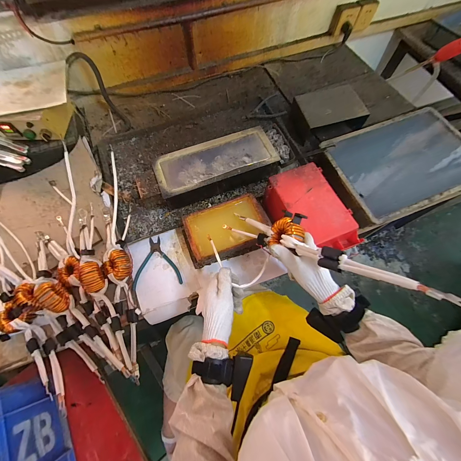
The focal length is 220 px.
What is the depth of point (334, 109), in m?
0.717
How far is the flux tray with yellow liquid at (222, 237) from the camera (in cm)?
58.9
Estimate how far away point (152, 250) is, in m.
0.591
